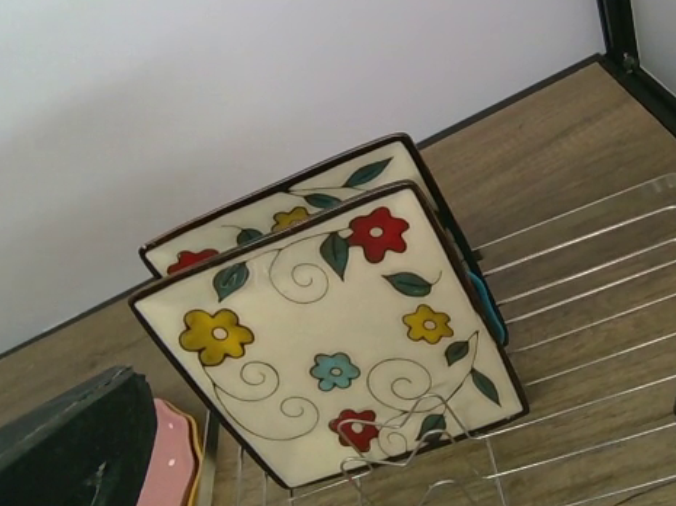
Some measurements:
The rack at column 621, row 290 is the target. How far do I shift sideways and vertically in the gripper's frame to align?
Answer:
18.0 centimeters right and 20.6 centimeters down
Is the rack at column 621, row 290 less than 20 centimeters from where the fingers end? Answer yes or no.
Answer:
No
